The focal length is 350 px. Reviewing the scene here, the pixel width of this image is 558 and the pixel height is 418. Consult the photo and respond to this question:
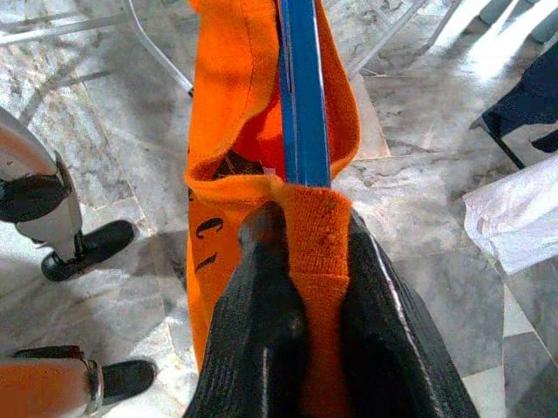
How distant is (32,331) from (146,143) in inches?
17.94

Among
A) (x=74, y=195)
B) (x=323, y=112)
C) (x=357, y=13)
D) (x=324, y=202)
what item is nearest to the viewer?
(x=324, y=202)

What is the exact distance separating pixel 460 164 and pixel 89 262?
1009 mm

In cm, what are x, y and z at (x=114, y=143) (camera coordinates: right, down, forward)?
(-39.4, -15.0, 83.2)

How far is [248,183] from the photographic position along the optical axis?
0.095 meters

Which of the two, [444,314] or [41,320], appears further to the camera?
[444,314]

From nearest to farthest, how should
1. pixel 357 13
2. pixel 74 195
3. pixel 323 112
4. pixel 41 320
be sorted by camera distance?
1. pixel 323 112
2. pixel 74 195
3. pixel 41 320
4. pixel 357 13

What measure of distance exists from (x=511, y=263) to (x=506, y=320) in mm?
146

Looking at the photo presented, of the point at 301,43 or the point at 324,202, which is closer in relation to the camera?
the point at 324,202

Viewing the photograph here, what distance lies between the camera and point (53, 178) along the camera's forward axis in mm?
432

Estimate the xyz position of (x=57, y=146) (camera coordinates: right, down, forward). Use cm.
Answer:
(-50.9, -13.6, 79.8)

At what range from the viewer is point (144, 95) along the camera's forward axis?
35.22 inches

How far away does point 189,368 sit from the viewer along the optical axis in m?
0.702

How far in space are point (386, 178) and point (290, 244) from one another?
955mm

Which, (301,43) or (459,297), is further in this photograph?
(459,297)

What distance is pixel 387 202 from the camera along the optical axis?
94.5cm

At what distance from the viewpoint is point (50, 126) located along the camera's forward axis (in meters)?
0.811

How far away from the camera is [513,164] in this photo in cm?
109.1

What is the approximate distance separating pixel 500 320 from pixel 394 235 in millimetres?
338

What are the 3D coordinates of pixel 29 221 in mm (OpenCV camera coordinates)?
(-320, 19, 446)

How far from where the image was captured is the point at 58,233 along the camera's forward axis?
1.705ft

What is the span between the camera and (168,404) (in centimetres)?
67.1

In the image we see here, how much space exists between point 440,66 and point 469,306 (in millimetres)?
775
